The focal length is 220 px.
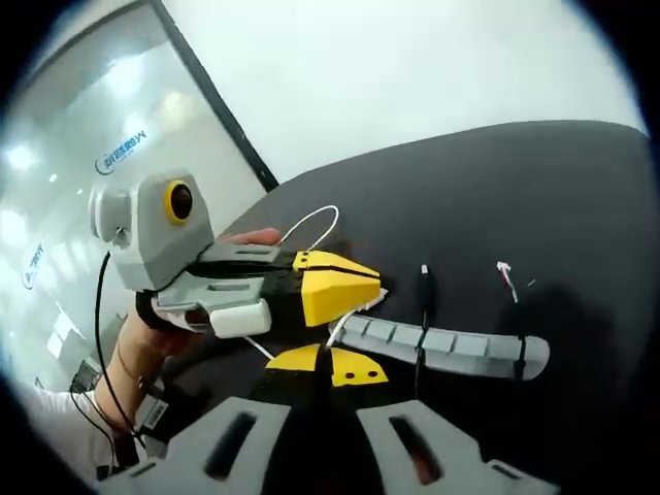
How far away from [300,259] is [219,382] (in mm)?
131

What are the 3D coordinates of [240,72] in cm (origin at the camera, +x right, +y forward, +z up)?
(-30.3, 52.6, 60.3)

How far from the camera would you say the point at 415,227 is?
179 millimetres

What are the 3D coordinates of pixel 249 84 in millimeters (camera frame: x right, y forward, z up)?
(-271, 554, 558)

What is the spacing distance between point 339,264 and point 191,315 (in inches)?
3.68

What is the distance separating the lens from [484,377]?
64mm

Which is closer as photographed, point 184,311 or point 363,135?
point 184,311

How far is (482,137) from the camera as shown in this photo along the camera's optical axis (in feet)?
0.84

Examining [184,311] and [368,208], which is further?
[368,208]

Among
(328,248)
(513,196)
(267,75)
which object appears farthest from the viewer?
(267,75)

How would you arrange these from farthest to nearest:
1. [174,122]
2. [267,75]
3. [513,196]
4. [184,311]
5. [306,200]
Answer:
[174,122]
[267,75]
[306,200]
[513,196]
[184,311]

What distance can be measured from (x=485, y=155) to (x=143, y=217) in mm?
340

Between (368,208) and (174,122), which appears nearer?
(368,208)

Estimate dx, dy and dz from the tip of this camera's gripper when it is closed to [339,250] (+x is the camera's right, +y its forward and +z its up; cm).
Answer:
(0.0, 8.5, 5.3)

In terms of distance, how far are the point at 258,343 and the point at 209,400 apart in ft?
0.23

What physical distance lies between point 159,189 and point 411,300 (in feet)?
0.53

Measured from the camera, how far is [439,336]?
86mm

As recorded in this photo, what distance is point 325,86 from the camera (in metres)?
0.44

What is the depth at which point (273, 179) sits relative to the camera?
0.89 m

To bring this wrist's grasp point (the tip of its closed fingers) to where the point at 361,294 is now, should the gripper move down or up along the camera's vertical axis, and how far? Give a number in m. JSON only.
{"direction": "up", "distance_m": 0.029}

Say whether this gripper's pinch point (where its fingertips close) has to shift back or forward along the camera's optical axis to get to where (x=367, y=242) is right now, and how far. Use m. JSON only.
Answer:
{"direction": "forward", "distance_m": 0.071}

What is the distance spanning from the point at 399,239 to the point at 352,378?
0.421 ft

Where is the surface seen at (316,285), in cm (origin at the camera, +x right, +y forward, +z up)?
(-0.6, 11.2, -2.0)

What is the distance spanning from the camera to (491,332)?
78mm

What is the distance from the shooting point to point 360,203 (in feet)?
0.91

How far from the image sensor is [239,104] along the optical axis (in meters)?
0.66

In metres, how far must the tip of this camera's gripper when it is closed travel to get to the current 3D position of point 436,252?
0.09
